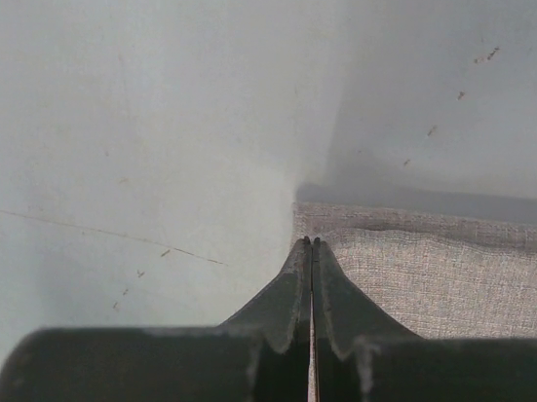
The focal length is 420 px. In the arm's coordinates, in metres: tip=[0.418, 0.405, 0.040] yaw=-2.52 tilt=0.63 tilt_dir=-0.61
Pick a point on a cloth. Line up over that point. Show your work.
Cloth: at (469, 278)
Spot straight below the gripper: (324, 229)
Error right in the image ≈ 0.057 m
Error up in the image ≈ -0.015 m
Image right, in the arm's axes = (cos(yaw), sin(yaw)) = (cos(-2.52), sin(-2.52)) = (-0.813, -0.582)
Image up, in the arm's axes = (-sin(yaw), cos(yaw)) = (0.582, -0.813)
Move = error right · image right + error up · image up = 0.057 · (-0.813, -0.582) + (-0.015) · (0.582, -0.813) = (-0.055, -0.021) m
New position = tip + move = (0.418, 0.405) + (-0.055, -0.021) = (0.363, 0.384) m
Length of the move = √((-0.055)² + (-0.021)²) = 0.059 m
Lined up before moving (within 0.02 m)? 0.059 ≥ 0.02, so no
